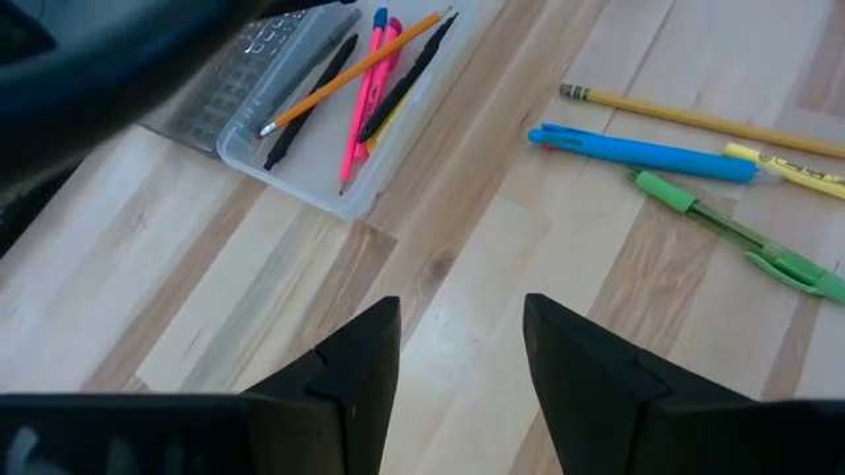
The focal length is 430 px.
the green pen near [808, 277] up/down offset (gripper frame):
3.8 centimeters down
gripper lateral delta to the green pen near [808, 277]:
19.1 centimeters to the right
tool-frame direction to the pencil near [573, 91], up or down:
up
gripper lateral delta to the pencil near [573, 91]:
9.6 centimeters to the right
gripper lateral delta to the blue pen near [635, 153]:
12.2 centimeters to the right
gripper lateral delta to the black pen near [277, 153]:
13.3 centimeters to the left
